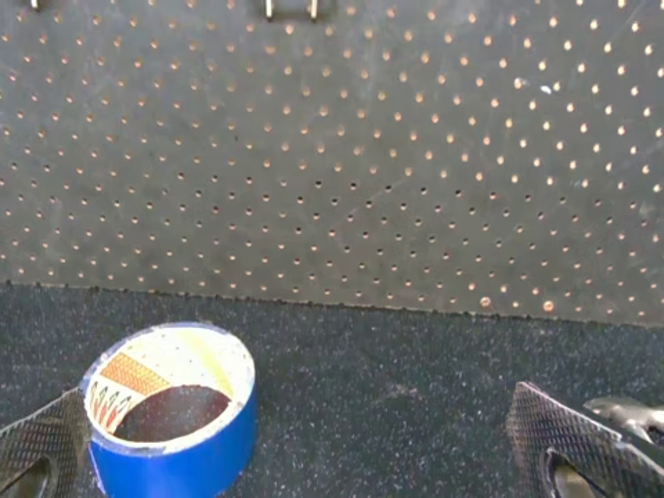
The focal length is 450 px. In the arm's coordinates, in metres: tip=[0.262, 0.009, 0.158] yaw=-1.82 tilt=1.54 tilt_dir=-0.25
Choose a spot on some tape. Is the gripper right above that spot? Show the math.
Tape: pixel (170, 407)
Spot straight below the gripper: below the image
Gap right in the image ≈ -0.075 m
Gap up in the image ≈ 0.122 m
Image right, in the arm's axes = (cos(yaw), sin(yaw)) = (cos(-1.82), sin(-1.82)) = (-0.247, -0.969)
Image up, in the arm's axes = (-sin(yaw), cos(yaw)) = (0.969, -0.247)
Move = gap right · image right + gap up · image up = -0.075 · (-0.247, -0.969) + 0.122 · (0.969, -0.247) = (0.137, 0.043) m
Goal = tip + move = (0.262, 0.009) + (0.137, 0.043) = (0.399, 0.052) m
Length of the move = √(0.137² + 0.043²) = 0.144 m
Lined up (within 0.02 m)? 0.144 ≥ 0.02, so no
